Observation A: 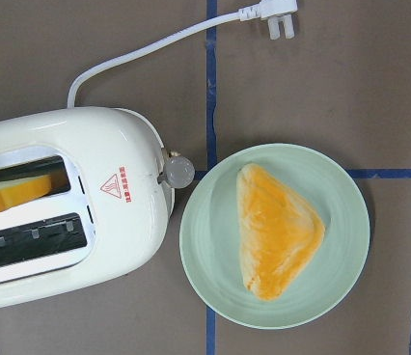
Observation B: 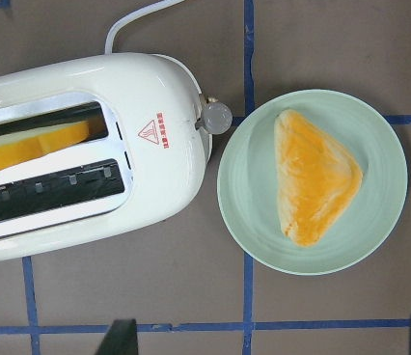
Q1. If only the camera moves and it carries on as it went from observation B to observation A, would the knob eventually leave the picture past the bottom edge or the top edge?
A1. the bottom edge

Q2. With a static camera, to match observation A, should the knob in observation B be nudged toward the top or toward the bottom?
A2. toward the bottom

